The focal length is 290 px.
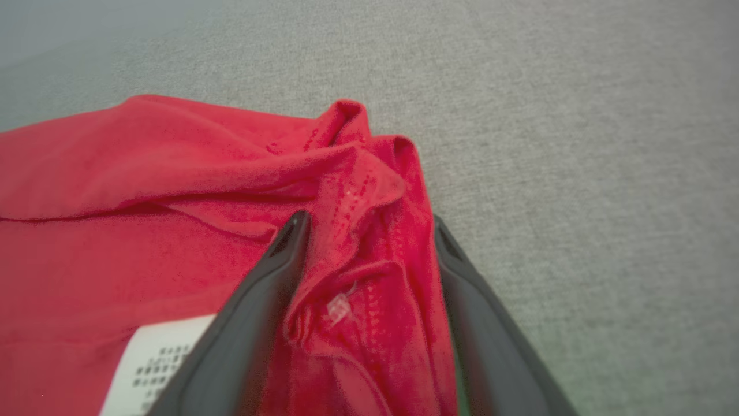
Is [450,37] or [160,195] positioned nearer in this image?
[160,195]

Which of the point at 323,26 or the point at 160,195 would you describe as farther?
the point at 323,26

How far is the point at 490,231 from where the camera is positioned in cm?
9.3

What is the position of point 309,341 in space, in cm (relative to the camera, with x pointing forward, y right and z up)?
(8.1, -1.7, -4.0)

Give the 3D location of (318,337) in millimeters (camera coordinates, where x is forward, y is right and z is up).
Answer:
(81, -14, -39)

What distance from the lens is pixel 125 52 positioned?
20.6 cm

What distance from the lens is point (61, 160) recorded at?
123 millimetres

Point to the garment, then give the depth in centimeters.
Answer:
[145,190], 10.7 centimeters

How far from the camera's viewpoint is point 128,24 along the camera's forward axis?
251 millimetres

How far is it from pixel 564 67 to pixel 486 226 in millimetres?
91

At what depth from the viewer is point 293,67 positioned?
152 mm

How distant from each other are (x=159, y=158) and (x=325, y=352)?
0.101 m

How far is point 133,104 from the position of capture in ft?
0.412

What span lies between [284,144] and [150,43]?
0.615ft

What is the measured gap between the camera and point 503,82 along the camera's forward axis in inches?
4.92

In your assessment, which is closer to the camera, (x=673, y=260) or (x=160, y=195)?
(x=673, y=260)

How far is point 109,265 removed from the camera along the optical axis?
107 mm

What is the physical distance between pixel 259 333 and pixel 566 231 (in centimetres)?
9.5
